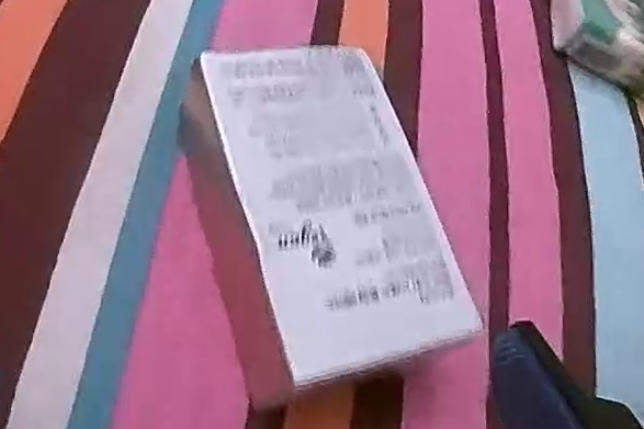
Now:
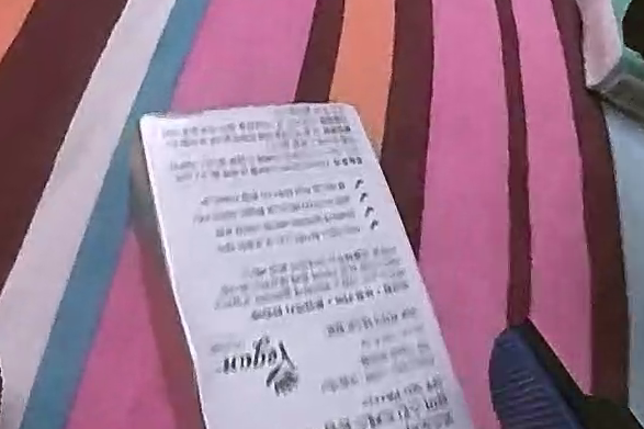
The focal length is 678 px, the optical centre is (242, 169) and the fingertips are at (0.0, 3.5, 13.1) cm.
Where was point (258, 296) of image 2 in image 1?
[301, 191]
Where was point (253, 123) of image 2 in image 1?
[289, 61]
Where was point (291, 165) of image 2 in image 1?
[320, 93]
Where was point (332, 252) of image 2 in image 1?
[356, 161]
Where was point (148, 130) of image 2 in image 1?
[207, 63]
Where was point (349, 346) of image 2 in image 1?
[372, 231]
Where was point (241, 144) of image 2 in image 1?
[281, 76]
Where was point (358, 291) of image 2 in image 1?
[377, 191]
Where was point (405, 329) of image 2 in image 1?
[414, 220]
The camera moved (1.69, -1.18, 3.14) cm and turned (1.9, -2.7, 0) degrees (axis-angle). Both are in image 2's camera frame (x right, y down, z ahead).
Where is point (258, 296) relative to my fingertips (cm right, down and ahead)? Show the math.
Match in image 1: (301, 191)
Lens distortion: small
With the camera's turn undone = (301, 191) rotated by (-1.9, 2.7, 0) degrees = (333, 214)
Parallax in y = 214 - 296 = -82 px
Pixels from centre = 214 - 169 = 45 px
Depth = (focal length * move down - pixels from centre * move ahead) / parallax = (678 * (-1.18) - 45 * 3.14) / (-82) = (-800.04 - 141.3) / (-82) = -941.34 / (-82) = 11.5 cm
Right of the camera = (x - centre x) * depth / focal length = (258 - 242) * 11.5 / 678 = 0.3 cm
Down from the camera = (y - centre y) * depth / focal length = (296 - 169) * 11.5 / 678 = 2.2 cm
From the fingertips = (right, down, depth) - fingertips = (0.3, 2.2, 11.5) - (0.0, 3.5, 13.1) = (0.3, -1.3, -1.6) cm
Between the fingers? maybe
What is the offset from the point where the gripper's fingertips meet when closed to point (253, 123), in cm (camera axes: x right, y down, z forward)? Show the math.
Match in image 1: (289, 61)
Lens distortion: small
With the camera's turn undone = (289, 61) rotated by (-1.9, 2.7, 0) degrees = (321, 84)
Parallax in x = 321 - 253 = 68 px
Pixels from centre = 321 - 242 = 79 px
Depth = (focal length * move right - pixels from centre * move ahead) / parallax = (678 * 1.69 - 79 * 3.14) / 68 = (1145.82 - 248.06) / 68 = 897.76 / 68 = 13.2 cm
Right of the camera = (x - centre x) * depth / focal length = (253 - 242) * 13.2 / 678 = 0.2 cm
Down from the camera = (y - centre y) * depth / focal length = (123 - 169) * 13.2 / 678 = -0.9 cm
From the fingertips = (right, down, depth) - fingertips = (0.2, -0.9, 13.2) - (0.0, 3.5, 13.1) = (0.2, -4.4, 0.1) cm
Between the fingers? no
